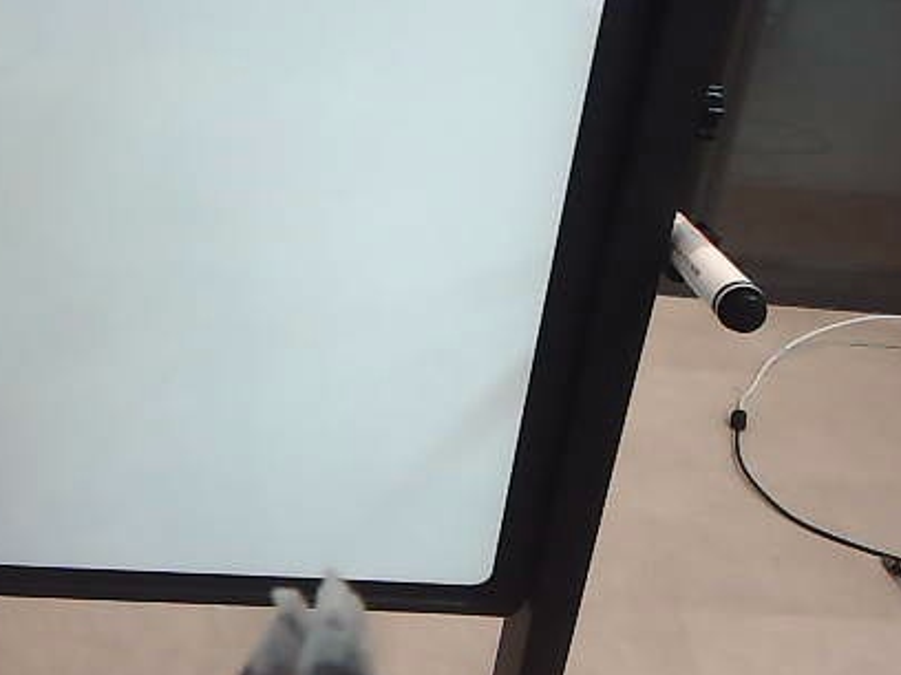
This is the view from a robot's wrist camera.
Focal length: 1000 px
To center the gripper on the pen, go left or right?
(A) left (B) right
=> B
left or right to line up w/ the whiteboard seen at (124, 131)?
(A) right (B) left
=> B
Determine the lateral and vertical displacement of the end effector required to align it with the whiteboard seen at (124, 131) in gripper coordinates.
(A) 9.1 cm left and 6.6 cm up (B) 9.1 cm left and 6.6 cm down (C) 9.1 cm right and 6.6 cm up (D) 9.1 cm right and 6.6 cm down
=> B
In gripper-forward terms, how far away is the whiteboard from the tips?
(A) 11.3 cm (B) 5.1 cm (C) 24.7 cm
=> C
